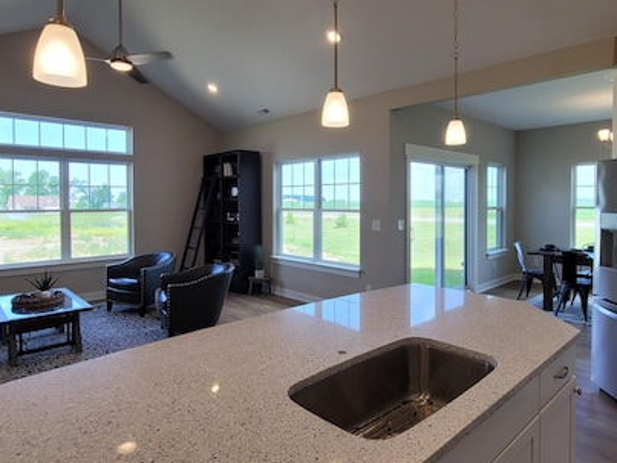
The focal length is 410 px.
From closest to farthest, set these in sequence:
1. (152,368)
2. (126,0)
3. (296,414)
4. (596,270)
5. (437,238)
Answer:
(296,414) → (152,368) → (596,270) → (126,0) → (437,238)

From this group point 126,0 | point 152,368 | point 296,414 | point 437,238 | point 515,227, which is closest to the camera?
point 296,414

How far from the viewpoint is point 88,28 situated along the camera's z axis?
19.0 feet

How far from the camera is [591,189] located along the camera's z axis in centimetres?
639

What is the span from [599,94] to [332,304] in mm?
4812

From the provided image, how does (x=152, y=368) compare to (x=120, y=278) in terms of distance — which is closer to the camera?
(x=152, y=368)

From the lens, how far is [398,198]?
490cm

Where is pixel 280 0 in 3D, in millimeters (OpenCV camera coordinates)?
(-246, -2157, 3816)

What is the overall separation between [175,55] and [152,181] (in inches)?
81.7

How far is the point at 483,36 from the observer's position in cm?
345

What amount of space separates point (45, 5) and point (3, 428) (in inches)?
202

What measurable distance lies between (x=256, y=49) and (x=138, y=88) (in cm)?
261

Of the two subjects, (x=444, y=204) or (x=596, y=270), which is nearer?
(x=596, y=270)

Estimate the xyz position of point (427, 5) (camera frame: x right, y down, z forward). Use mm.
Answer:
(994, -1868, 3306)

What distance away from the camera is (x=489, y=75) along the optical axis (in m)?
3.84

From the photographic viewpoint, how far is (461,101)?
5.23m

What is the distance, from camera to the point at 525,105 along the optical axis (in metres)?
5.47

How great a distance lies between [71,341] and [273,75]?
11.9 feet

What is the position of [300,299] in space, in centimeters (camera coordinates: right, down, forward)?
(-9, 98, 607)

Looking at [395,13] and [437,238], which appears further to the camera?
[437,238]

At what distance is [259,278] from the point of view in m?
6.48

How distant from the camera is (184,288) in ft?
13.0

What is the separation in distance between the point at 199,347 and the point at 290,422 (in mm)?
676
